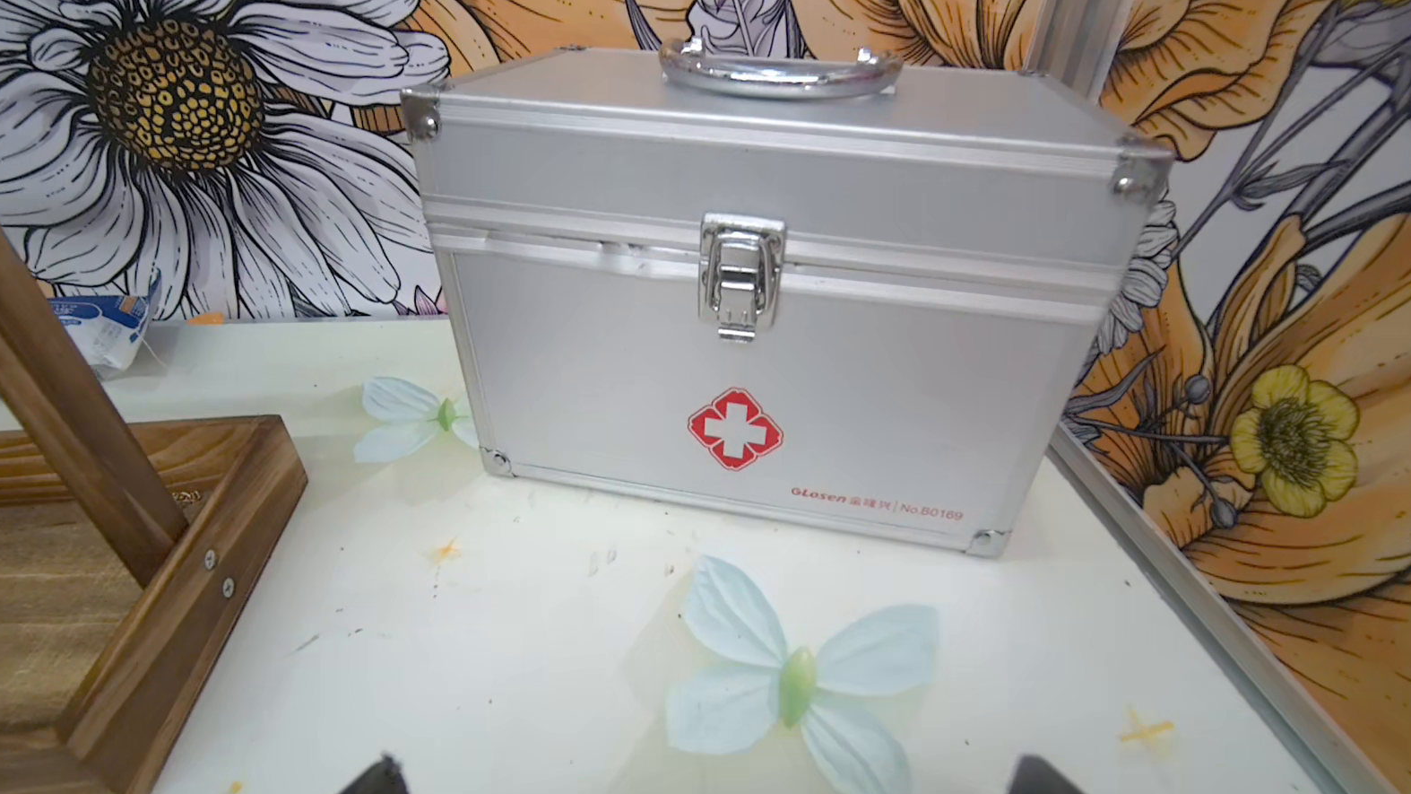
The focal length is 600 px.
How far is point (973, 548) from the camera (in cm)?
27.6
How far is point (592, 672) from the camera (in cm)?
23.1
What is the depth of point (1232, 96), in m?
0.305
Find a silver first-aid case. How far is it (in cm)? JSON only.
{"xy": [777, 301], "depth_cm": 22.6}
